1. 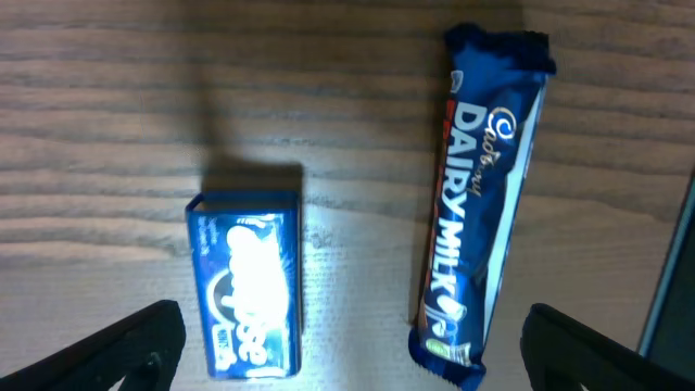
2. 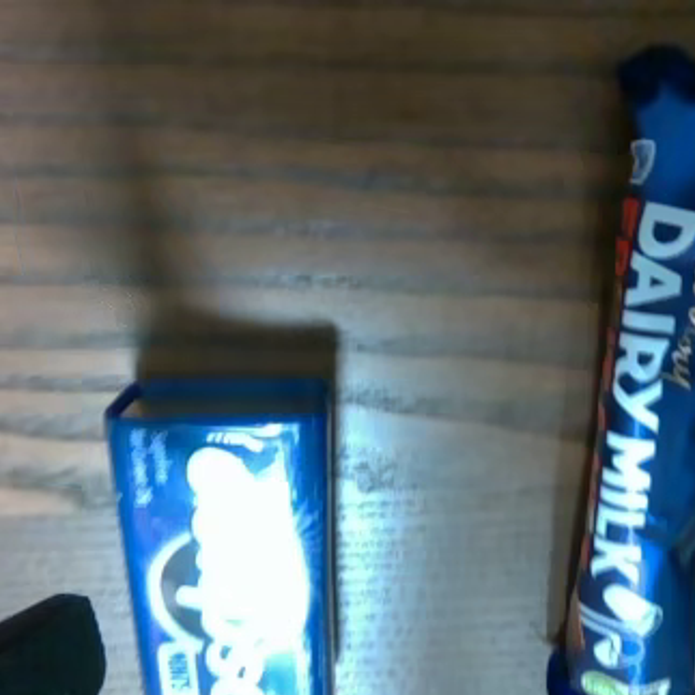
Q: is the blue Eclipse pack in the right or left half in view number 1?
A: left
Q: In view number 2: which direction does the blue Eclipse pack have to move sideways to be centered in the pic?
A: right
